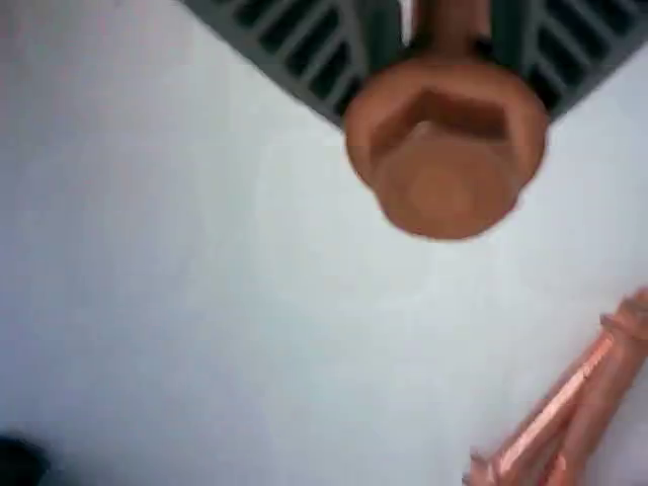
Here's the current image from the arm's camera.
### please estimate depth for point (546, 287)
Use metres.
About 0.28 metres

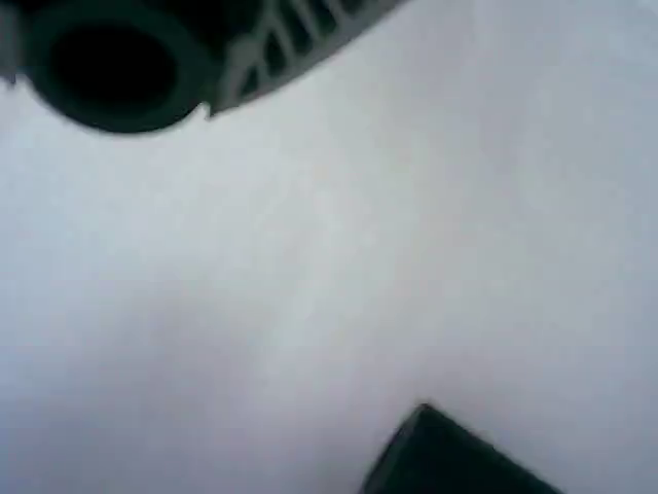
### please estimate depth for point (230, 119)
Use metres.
About 0.16 metres

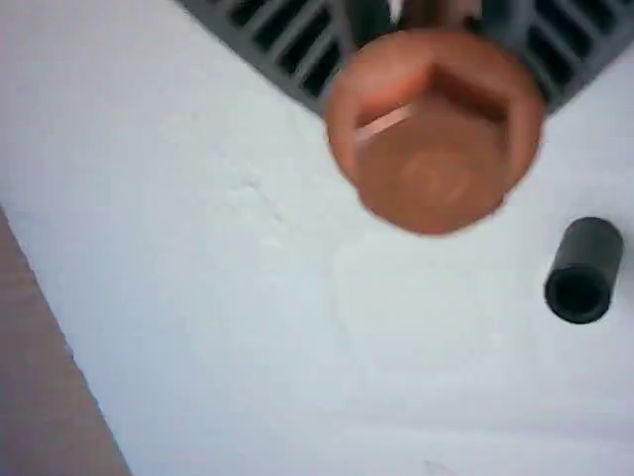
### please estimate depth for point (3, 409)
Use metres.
About 0.20 metres

